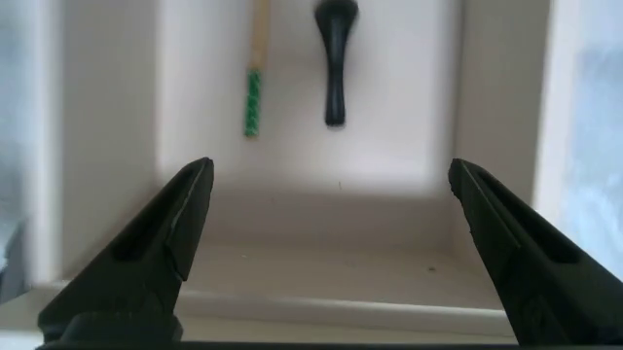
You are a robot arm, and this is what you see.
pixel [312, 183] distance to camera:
35.5 cm
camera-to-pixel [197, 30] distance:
34.6 cm
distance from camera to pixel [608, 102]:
35.1 cm
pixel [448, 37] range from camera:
34.2 cm
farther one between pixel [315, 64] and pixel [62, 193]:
Pixel [315, 64]
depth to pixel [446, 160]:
35.0 cm
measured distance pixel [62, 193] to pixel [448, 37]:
38.4 cm
